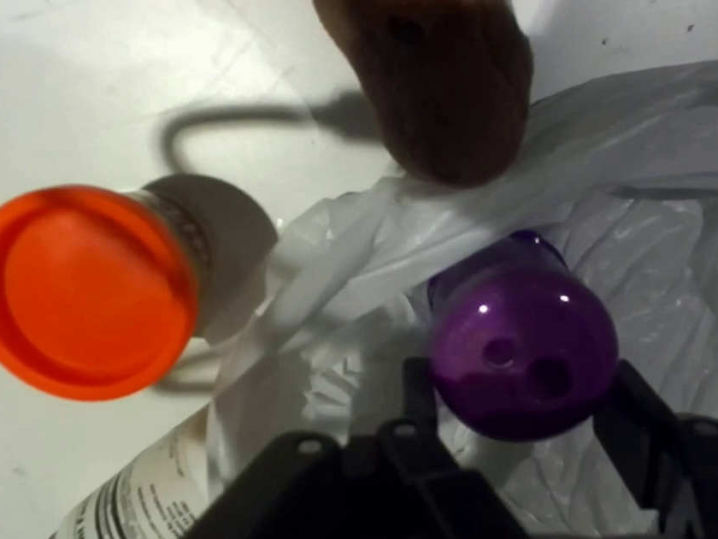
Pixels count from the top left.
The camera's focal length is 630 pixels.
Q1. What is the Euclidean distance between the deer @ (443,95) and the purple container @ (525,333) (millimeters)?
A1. approx 57 mm

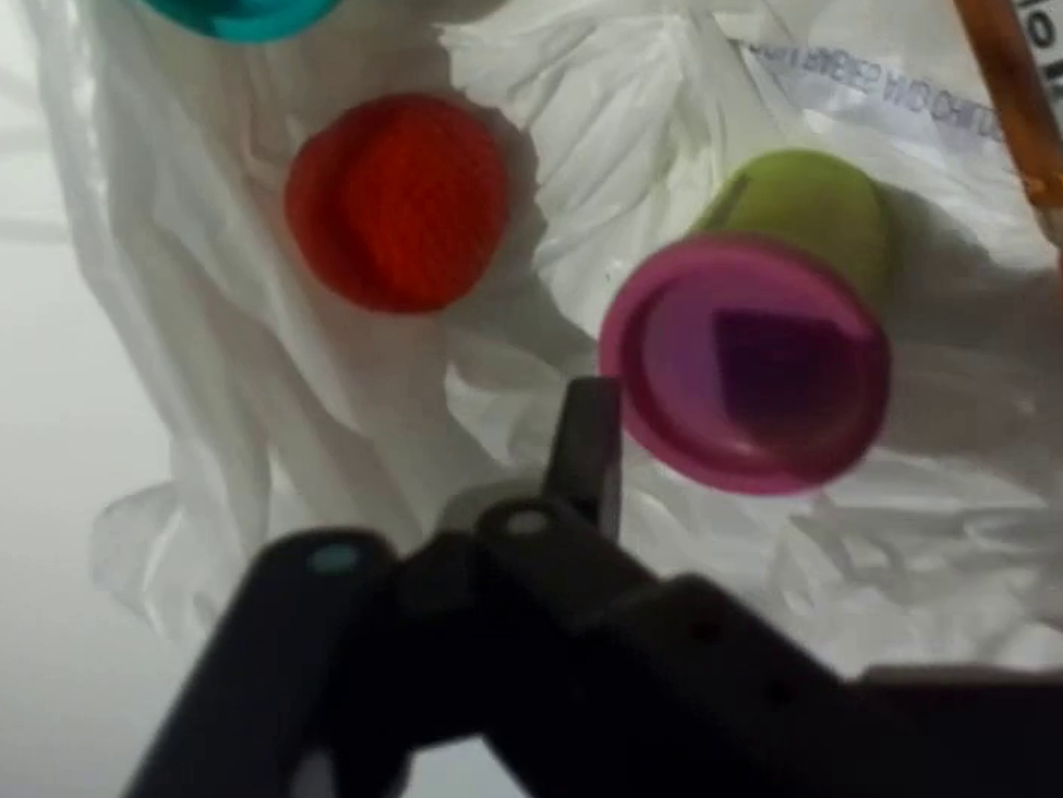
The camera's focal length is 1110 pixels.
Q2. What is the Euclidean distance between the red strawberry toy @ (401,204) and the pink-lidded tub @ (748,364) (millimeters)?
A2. approx 80 mm

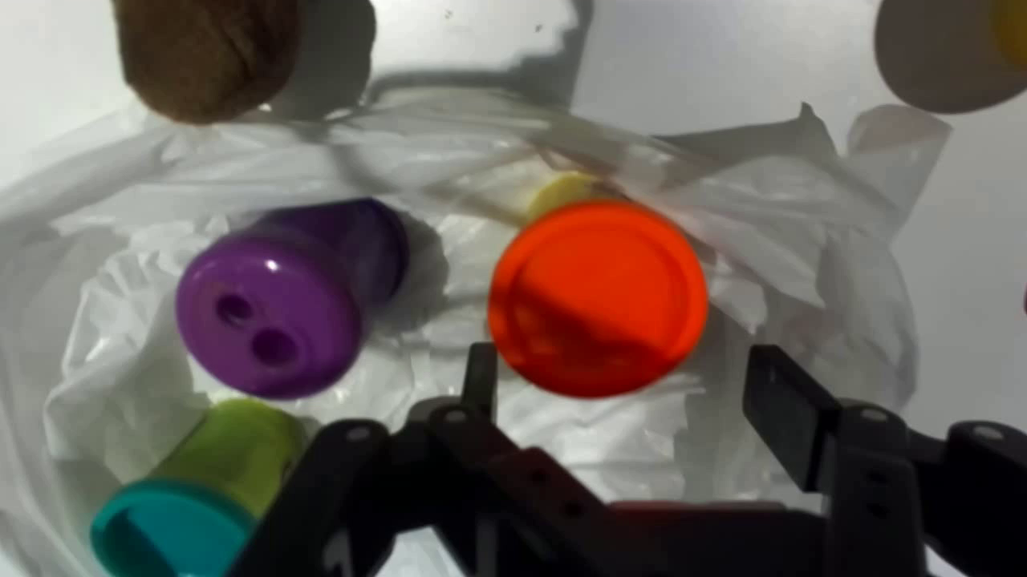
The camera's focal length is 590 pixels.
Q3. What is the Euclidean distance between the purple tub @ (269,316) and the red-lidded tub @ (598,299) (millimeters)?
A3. approx 78 mm

